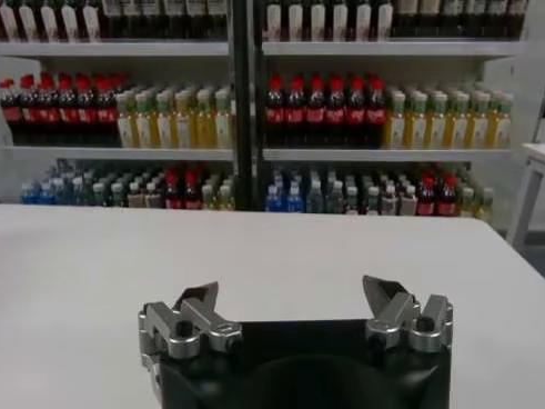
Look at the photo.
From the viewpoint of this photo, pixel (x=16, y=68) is 167.9 cm away.
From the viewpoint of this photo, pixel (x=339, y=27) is 123.5 cm away.
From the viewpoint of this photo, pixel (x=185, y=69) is 157.8 cm away.
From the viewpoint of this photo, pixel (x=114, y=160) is 166.2 cm away.
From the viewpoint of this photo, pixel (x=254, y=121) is 123.4 cm away.
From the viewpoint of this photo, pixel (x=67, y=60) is 160.8 cm away.
